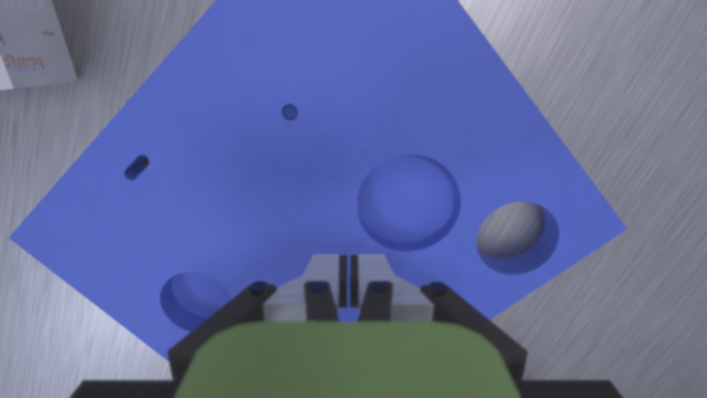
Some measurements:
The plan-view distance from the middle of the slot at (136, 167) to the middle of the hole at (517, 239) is 14.7 cm.
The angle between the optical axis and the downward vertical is 20°.
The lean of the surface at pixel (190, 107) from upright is 90°.
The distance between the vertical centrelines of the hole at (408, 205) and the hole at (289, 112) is 5.5 cm.
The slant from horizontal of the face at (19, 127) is 0°.
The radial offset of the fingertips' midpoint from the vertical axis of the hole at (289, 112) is 4.9 cm.
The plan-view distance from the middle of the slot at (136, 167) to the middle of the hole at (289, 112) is 6.2 cm.
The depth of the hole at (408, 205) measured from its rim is 0.8 cm.
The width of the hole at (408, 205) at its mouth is 3.9 cm.
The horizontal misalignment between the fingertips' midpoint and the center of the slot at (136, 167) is 8.4 cm.
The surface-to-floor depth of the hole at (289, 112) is 0.5 cm.
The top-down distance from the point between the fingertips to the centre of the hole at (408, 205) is 2.3 cm.
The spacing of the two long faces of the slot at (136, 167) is 0.5 cm.
